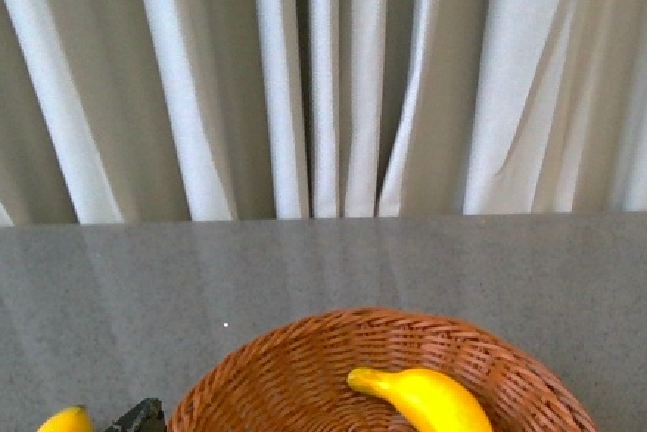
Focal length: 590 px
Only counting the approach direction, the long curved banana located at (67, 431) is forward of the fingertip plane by 19 centimetres.
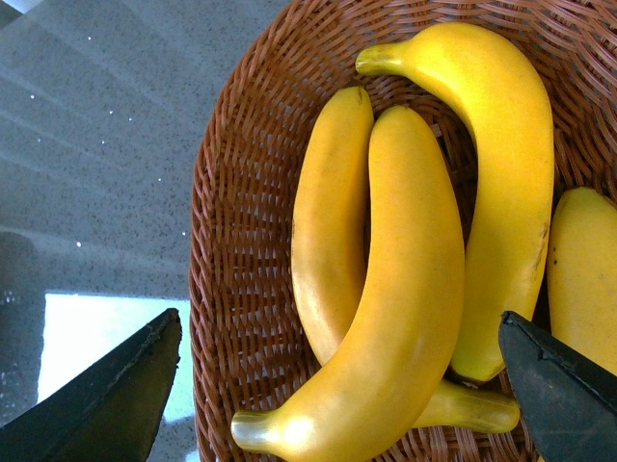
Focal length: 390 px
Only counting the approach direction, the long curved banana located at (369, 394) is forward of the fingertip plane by 2 centimetres.
